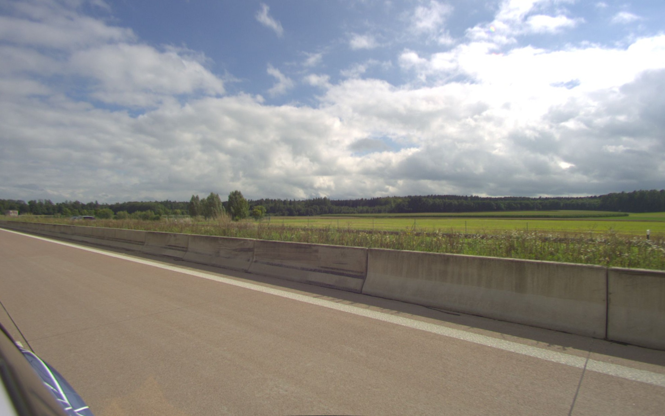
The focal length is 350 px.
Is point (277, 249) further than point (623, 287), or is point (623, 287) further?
point (277, 249)

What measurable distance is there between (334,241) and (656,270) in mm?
5125

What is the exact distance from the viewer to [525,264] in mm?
4708

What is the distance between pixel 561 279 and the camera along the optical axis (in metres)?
4.41

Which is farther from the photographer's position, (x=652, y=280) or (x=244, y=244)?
(x=244, y=244)

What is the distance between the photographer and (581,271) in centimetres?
425

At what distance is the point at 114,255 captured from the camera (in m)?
12.6

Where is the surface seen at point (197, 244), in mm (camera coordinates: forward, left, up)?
(10637, 3990, -1134)

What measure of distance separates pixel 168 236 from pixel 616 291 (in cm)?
1196

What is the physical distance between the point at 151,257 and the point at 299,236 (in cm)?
639

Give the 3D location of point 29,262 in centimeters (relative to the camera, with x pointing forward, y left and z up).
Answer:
(1116, 962, -174)

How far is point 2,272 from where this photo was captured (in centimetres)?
904

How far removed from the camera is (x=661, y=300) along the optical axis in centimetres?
378

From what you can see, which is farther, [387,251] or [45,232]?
[45,232]

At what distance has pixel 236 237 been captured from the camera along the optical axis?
971cm

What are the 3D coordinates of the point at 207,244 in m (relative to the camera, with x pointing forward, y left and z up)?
(10.23, 3.53, -1.09)

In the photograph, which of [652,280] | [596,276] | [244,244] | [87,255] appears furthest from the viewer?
[87,255]

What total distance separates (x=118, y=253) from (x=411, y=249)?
40.1ft

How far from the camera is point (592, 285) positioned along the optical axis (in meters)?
4.20

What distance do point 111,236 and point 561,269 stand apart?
1753 cm

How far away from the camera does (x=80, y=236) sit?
19358 millimetres

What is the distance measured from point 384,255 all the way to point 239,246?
14.7ft

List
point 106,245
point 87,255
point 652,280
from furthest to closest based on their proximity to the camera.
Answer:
point 106,245 > point 87,255 > point 652,280
